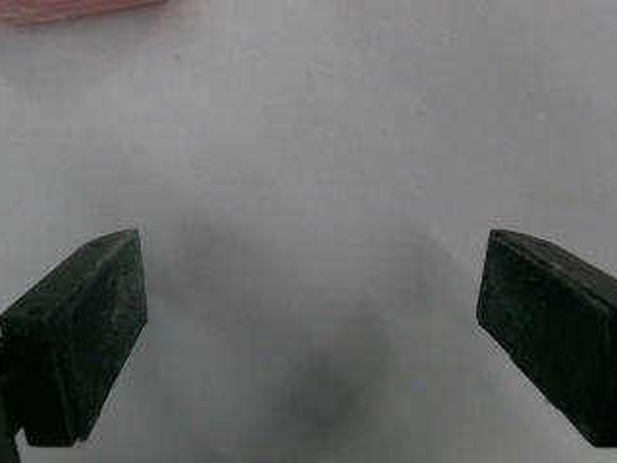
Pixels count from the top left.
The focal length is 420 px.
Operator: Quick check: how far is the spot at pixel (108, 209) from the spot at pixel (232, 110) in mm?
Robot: roughly 41mm
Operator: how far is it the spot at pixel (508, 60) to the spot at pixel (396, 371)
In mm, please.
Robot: roughly 90mm
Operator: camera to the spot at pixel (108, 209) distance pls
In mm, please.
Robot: roughly 105mm
